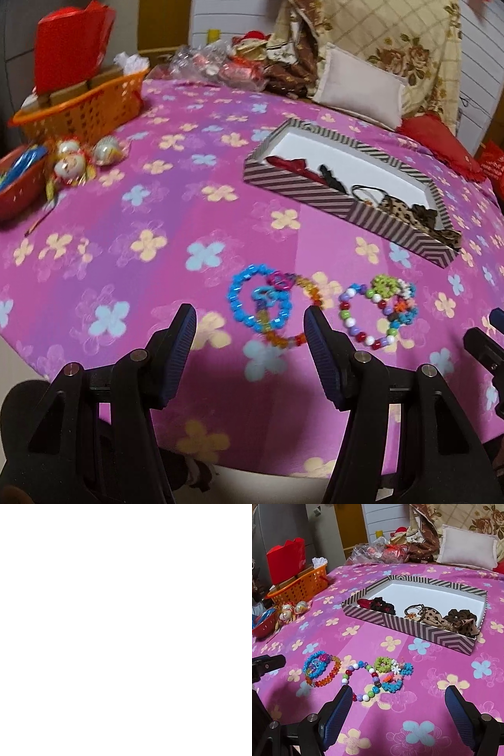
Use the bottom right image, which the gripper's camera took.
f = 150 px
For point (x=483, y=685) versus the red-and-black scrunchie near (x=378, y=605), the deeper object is the red-and-black scrunchie near (x=378, y=605).
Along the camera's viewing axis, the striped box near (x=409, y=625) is 10.2 inches out.
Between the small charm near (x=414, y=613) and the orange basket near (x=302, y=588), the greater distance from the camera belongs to the orange basket.
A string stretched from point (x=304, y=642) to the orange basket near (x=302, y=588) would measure 13.4 inches.
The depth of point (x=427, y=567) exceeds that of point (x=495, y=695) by 20.1 inches.
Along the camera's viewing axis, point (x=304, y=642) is 13.6 inches out.
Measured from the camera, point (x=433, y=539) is 33.1 inches away.
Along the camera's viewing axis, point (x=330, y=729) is 2.6 inches out.
